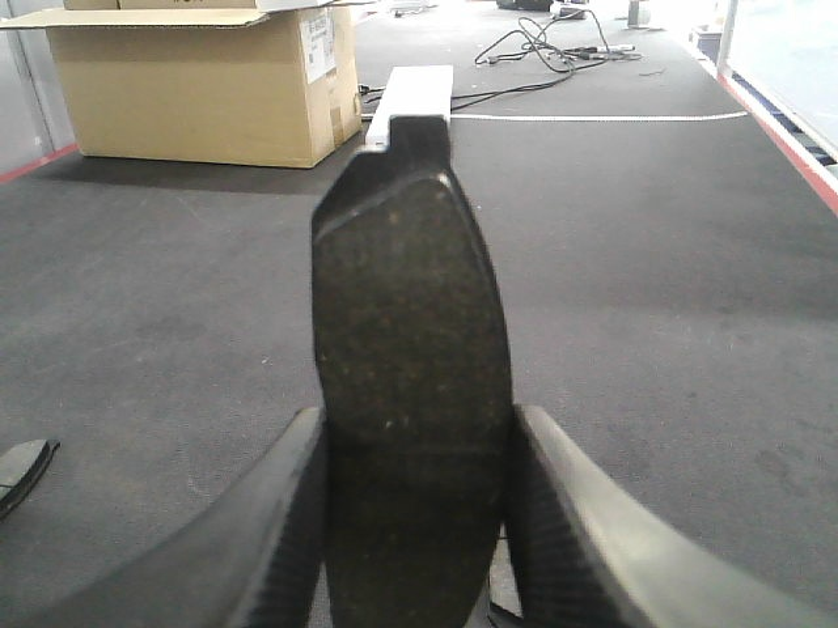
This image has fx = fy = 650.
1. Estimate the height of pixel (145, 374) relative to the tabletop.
0mm
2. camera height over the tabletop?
349mm
